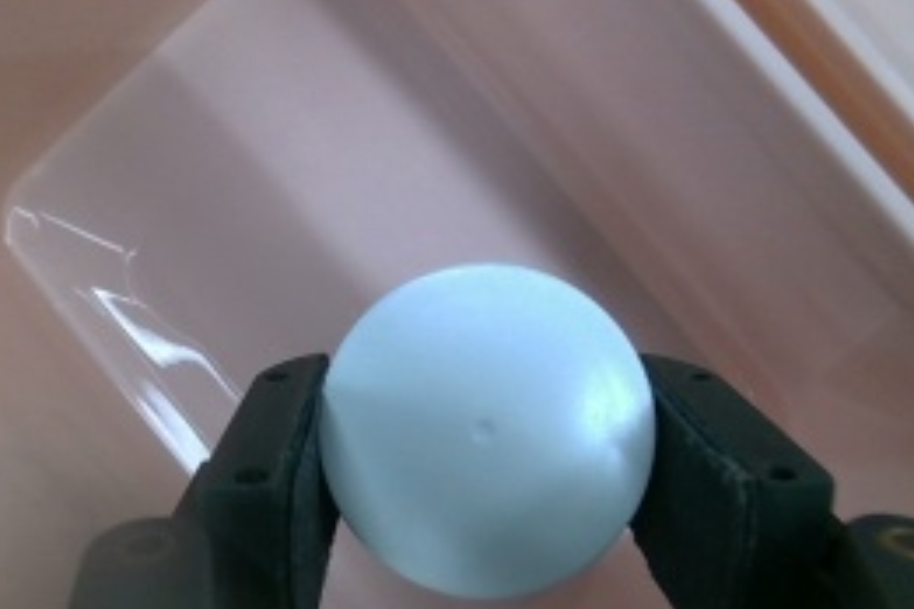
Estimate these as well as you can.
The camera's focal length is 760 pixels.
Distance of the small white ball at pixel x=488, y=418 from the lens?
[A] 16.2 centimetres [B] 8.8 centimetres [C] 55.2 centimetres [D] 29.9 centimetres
B
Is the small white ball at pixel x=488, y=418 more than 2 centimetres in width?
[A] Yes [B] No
A
